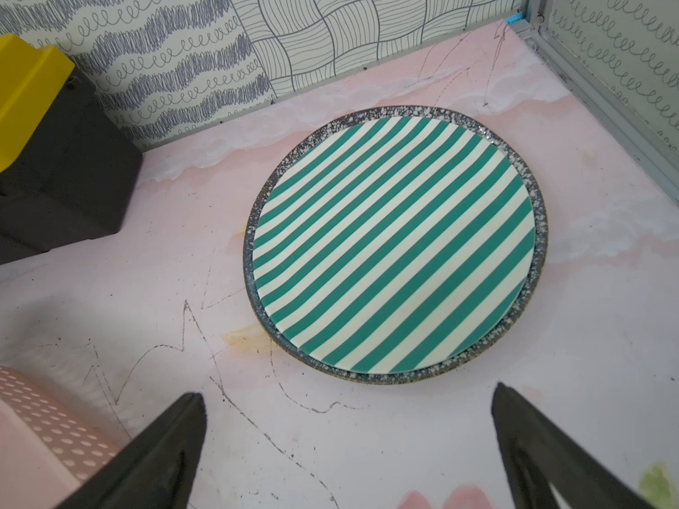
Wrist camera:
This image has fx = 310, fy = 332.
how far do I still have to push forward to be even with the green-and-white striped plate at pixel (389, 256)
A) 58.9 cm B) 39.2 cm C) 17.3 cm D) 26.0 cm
C

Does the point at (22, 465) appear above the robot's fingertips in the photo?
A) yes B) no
B

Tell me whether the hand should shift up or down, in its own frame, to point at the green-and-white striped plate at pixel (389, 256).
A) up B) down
B

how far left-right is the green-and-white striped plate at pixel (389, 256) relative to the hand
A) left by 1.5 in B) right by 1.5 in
B

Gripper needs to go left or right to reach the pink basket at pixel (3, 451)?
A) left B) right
A

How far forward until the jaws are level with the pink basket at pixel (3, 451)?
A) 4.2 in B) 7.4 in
A

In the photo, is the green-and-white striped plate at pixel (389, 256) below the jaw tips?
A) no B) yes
A

